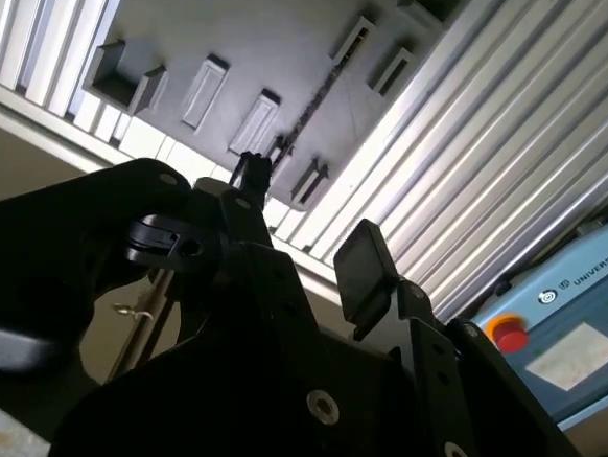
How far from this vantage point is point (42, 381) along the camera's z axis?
0.061 metres

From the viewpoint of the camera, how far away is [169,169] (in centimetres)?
10.6

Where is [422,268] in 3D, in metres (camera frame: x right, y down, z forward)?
(0.118, 0.040, 0.414)

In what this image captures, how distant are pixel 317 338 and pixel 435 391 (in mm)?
25

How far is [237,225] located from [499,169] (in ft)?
1.067

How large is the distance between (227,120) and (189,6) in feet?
0.278

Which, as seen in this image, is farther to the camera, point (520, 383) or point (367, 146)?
point (367, 146)

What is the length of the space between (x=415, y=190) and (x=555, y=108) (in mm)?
128

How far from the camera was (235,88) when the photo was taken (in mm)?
319

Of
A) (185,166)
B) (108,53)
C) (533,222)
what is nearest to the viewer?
(108,53)

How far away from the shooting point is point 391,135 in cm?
34.8

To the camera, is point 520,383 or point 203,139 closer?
point 520,383

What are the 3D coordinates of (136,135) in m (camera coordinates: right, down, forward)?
(-0.141, -0.078, 0.344)

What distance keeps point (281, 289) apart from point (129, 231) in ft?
0.122

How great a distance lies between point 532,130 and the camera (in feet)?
1.135

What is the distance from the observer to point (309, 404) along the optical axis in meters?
0.063

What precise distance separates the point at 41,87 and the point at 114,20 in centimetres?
8.8

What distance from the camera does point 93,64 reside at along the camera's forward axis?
27.6 cm

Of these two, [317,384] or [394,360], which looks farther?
[394,360]

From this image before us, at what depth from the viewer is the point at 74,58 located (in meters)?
0.315

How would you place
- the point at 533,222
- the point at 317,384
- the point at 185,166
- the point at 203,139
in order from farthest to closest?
the point at 533,222 → the point at 185,166 → the point at 203,139 → the point at 317,384

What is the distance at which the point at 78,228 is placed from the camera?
77 mm

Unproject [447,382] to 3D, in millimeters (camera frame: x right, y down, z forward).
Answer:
(29, 31, 84)
